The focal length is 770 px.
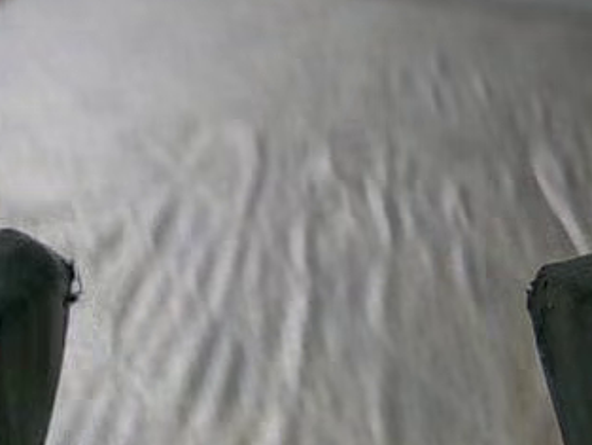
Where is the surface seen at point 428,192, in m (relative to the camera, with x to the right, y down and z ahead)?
(0.139, -0.032, 0.823)

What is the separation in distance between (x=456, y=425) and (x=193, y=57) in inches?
25.29

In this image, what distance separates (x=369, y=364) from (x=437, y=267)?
155 mm

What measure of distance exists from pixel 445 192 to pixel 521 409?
30.0 cm

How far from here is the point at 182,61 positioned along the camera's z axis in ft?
3.297

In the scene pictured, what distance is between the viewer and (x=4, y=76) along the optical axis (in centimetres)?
90.4

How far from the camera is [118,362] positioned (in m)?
0.557

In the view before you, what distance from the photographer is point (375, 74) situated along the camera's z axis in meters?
1.053

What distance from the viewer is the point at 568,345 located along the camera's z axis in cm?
9.7

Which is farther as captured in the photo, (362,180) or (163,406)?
(362,180)

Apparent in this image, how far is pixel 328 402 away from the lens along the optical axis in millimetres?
558

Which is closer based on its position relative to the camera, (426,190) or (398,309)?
(398,309)

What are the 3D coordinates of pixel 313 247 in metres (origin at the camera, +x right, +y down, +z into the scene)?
(0.015, 0.023, 0.711)

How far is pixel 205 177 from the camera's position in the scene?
2.574 ft

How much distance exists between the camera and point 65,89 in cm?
89.7

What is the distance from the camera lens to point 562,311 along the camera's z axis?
0.098m

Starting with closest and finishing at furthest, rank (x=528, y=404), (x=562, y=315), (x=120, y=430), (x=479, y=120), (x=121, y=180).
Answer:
(x=562, y=315) → (x=120, y=430) → (x=528, y=404) → (x=121, y=180) → (x=479, y=120)

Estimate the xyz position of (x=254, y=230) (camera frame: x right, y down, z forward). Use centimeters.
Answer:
(-4.0, 0.7, 71.9)

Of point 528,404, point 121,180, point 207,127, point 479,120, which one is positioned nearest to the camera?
point 528,404

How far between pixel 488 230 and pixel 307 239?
0.627ft

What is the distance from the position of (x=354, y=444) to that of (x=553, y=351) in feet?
1.470

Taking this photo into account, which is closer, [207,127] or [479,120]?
[207,127]

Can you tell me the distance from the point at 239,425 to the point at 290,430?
0.118ft
